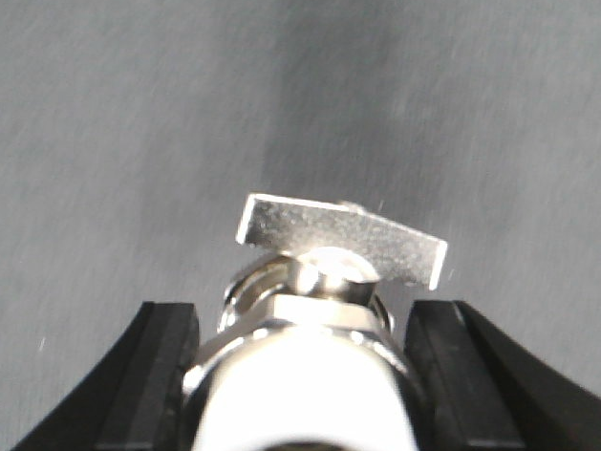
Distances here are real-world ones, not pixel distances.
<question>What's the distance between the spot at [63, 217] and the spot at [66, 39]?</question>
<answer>8.4cm</answer>
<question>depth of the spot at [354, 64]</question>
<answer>22.3cm</answer>
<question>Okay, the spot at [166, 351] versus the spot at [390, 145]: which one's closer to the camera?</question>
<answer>the spot at [166, 351]</answer>
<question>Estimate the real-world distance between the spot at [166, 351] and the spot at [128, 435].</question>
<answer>2.0cm</answer>
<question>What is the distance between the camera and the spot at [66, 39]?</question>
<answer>22.3cm</answer>
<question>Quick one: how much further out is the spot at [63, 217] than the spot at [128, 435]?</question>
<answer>15.7cm</answer>
